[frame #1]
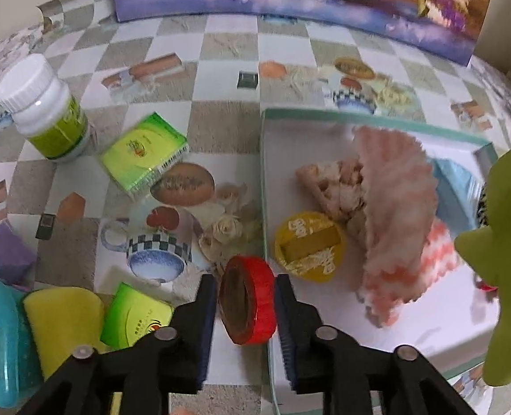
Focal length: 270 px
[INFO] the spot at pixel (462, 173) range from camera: 21.9 cm
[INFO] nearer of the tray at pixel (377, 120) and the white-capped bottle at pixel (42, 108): The white-capped bottle
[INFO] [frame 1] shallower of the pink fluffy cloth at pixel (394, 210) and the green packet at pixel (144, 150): The pink fluffy cloth
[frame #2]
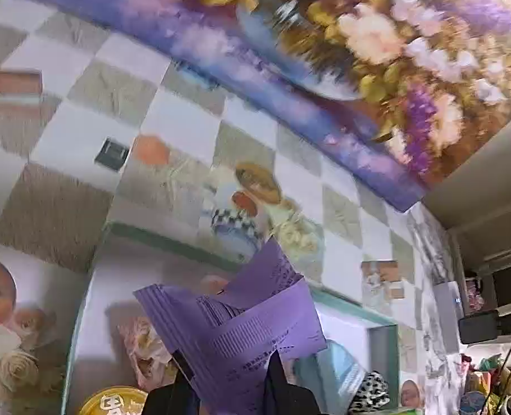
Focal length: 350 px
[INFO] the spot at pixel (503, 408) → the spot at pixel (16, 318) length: 82.2 cm
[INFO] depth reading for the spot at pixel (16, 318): 14.9 cm
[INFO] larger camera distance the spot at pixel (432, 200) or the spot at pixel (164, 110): The spot at pixel (432, 200)
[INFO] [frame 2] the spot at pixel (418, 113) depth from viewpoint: 38.8 cm
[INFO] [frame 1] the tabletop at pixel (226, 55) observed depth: 27.5 cm
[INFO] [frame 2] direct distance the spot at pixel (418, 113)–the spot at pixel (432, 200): 28.0 cm
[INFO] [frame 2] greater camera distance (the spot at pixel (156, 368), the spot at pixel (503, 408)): The spot at pixel (503, 408)
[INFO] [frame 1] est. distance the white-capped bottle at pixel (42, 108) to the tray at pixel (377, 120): 28.8 cm
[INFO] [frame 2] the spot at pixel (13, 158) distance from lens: 18.5 cm
